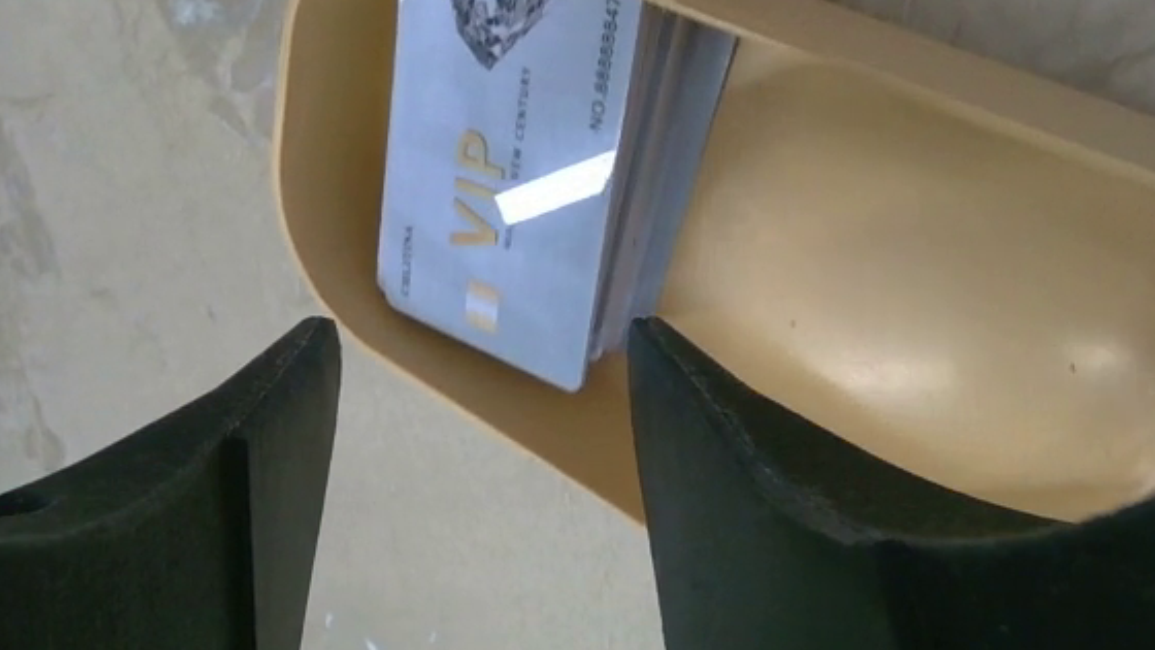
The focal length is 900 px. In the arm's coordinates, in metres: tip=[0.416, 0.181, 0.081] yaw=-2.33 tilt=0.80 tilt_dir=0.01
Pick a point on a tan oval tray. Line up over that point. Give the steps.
Tan oval tray: at (943, 271)
Spot straight below the gripper: (587, 270)
Error right in the image ≈ 0.058 m
Error up in the image ≈ 0.003 m
Image right, in the arm's axes = (cos(yaw), sin(yaw)) = (cos(-2.33), sin(-2.33)) = (-0.688, -0.725)
Image up, in the arm's axes = (-sin(yaw), cos(yaw)) = (0.725, -0.688)
Move = error right · image right + error up · image up = 0.058 · (-0.688, -0.725) + 0.003 · (0.725, -0.688) = (-0.038, -0.044) m
New position = tip + move = (0.416, 0.181) + (-0.038, -0.044) = (0.378, 0.137) m
Length of the move = √((-0.038)² + (-0.044)²) = 0.058 m
Lined up already (within 0.02 m)? 0.058 ≥ 0.02, so no
